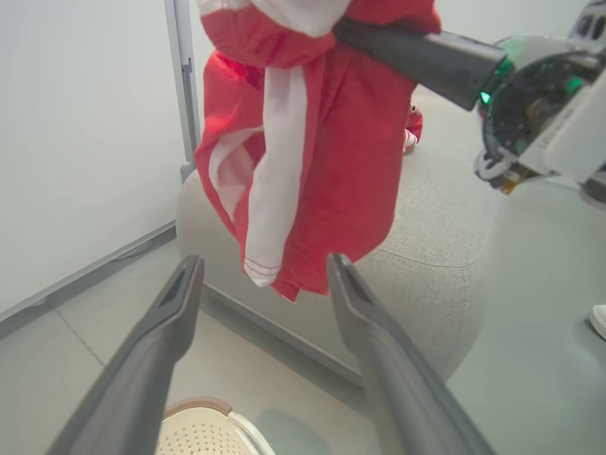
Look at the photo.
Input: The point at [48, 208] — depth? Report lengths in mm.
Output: 610 millimeters
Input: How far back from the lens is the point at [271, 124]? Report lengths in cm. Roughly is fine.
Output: 15 centimeters
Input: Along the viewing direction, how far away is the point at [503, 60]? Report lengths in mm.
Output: 130 millimeters
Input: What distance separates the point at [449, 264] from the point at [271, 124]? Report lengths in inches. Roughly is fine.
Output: 13 inches
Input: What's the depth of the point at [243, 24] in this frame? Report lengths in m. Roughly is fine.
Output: 0.12 meters
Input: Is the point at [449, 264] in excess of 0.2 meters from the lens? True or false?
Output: true
